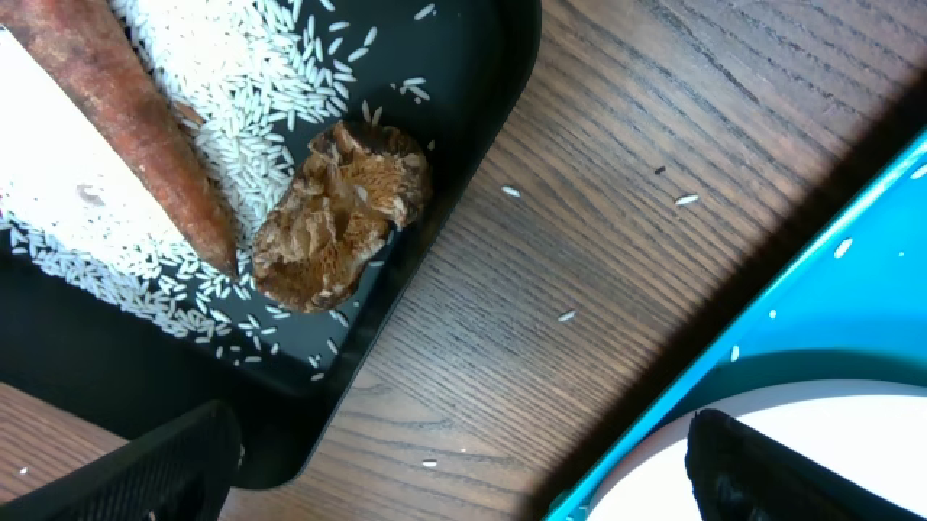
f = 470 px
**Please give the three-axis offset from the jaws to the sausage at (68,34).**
It needs 10.7 centimeters to the left, 7.2 centimeters up and 7.0 centimeters forward.

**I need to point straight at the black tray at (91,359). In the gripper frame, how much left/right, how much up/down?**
The in-plane displacement from the gripper axis to the black tray at (91,359) amounts to 13.8 centimeters to the left and 3.6 centimeters down.

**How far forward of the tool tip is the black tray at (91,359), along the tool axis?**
The black tray: 6.8 centimeters.

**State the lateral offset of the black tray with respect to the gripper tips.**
13.8 centimeters to the left, roughly.

